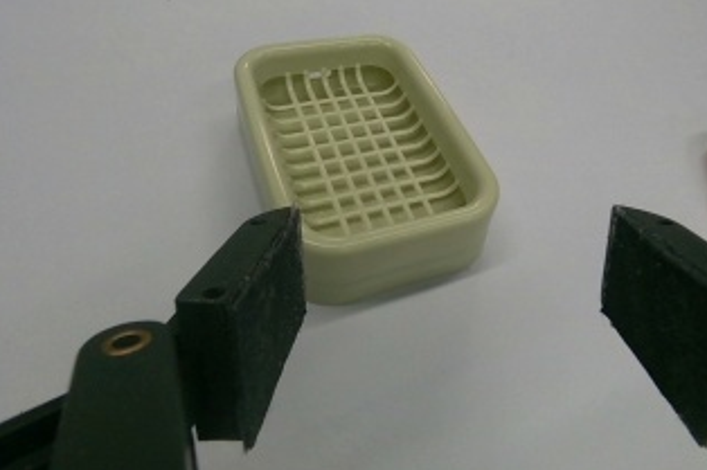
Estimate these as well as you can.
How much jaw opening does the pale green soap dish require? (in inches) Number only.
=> 3.4
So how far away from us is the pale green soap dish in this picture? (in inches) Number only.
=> 8.6
